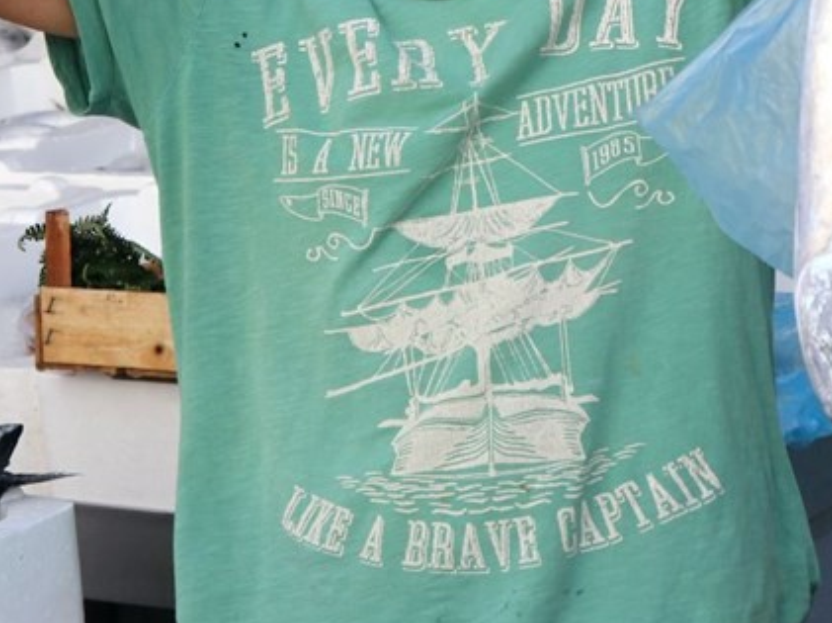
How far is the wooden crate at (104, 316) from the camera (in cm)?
317.6
